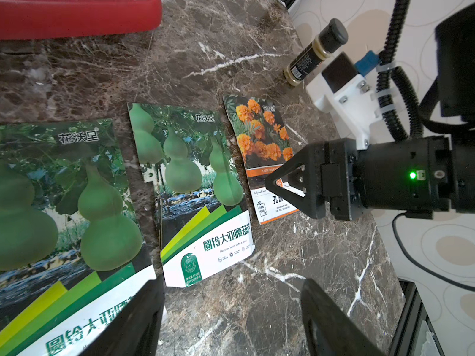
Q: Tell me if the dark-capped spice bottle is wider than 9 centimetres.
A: No.
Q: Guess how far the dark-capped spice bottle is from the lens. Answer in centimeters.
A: Roughly 33.3 centimetres.
